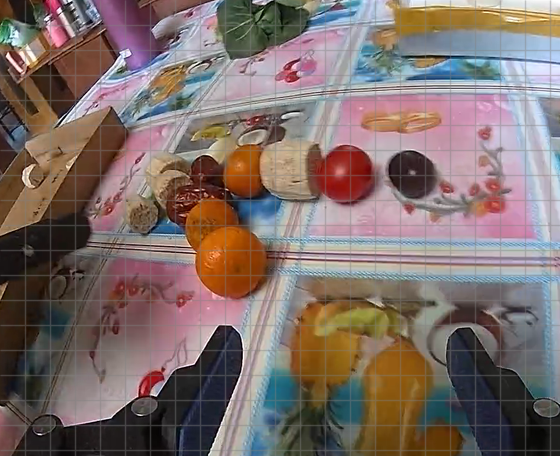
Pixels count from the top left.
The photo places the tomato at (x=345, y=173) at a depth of 19.3 cm.
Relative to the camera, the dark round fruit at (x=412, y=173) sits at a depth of 18.3 cm.
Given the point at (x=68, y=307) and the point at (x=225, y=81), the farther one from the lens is the point at (x=225, y=81).
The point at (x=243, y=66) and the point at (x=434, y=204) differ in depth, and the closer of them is the point at (x=434, y=204).
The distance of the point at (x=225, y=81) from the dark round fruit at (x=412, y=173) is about 25.5 cm.
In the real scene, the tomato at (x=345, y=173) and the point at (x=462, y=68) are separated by 16.0 cm, point to point.
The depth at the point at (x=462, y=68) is 25.3 cm.
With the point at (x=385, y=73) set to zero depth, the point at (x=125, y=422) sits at -20.7 cm.
